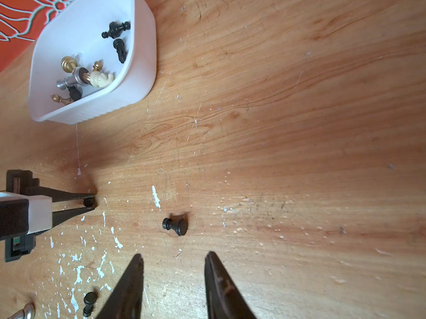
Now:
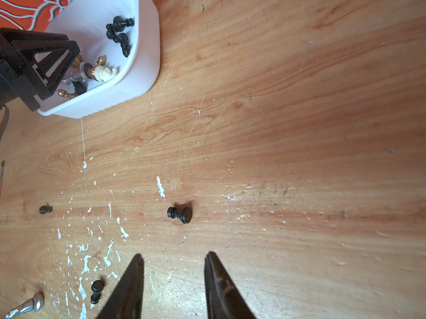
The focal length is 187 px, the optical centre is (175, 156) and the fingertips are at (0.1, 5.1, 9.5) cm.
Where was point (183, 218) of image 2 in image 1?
[179, 230]
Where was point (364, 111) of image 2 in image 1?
[363, 125]
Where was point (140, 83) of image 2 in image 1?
[136, 90]
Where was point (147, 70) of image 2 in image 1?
[143, 77]
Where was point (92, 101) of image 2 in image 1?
[87, 108]
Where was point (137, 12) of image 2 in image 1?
[133, 19]
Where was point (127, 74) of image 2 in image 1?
[123, 80]
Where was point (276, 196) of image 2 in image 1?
[274, 210]
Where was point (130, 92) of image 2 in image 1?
[126, 99]
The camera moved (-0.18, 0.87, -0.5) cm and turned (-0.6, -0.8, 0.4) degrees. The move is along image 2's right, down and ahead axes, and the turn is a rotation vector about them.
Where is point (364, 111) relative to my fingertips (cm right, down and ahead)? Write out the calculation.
Same point in image 1: (363, 125)
Lens distortion: small
With the camera's turn undone = (363, 125) rotated by (0.6, 0.8, -0.4) degrees = (368, 121)
Parallax in y = 121 - 111 = 10 px
Pixels from centre = 121 - 156 = -35 px
Depth = (focal length * move down - pixels from centre * move ahead) / parallax = (187 * 0.87 - (-35) * (-0.5)) / 10 = (162.69 - 17.5) / 10 = 145.19 / 10 = 14.5 cm
Right of the camera ≈ 14.7 cm
Down from the camera ≈ -3.3 cm
Offset = (right, down, depth) - fingertips = (14.7, -3.3, 14.5) - (0.1, 5.1, 9.5) = (14.6, -8.4, 5.0) cm
Is that point where the fingertips would close? no
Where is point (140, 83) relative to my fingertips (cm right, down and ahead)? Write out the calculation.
Same point in image 1: (136, 90)
Lens distortion: small
With the camera's turn undone = (136, 90) rotated by (0.6, 0.8, -0.4) degrees = (138, 88)
Parallax in y = 88 - 83 = 5 px, too small to triangulate
Depth by eye ≈ 25.1 cm
Right of the camera ≈ -4.7 cm
Down from the camera ≈ -9.2 cm
Offset = (right, down, depth) - fingertips = (-4.7, -9.2, 25.1) - (0.1, 5.1, 9.5) = (-4.8, -14.3, 15.6) cm
Is that point where the fingertips would close? no
